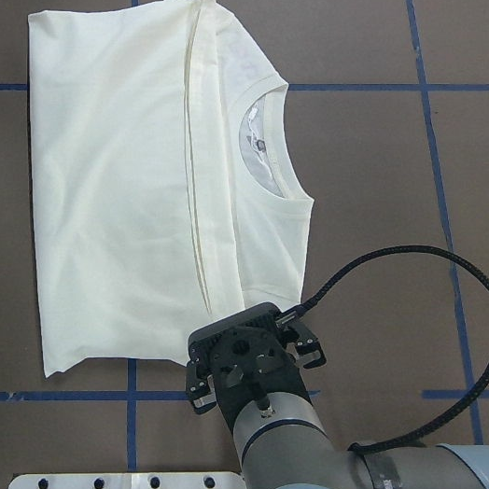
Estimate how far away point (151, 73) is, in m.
0.895
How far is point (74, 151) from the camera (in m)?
0.852
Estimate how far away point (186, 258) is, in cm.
80.8
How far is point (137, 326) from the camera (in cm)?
75.4
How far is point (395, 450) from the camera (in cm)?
47.9
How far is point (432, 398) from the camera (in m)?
0.760
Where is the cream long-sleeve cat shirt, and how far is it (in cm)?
(172, 211), 82.6 cm
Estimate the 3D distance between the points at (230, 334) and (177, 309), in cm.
22.0
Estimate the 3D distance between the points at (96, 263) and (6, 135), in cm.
21.8
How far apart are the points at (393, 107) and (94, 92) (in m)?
0.407
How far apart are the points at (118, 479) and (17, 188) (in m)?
0.367
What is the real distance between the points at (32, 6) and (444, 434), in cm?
76.3
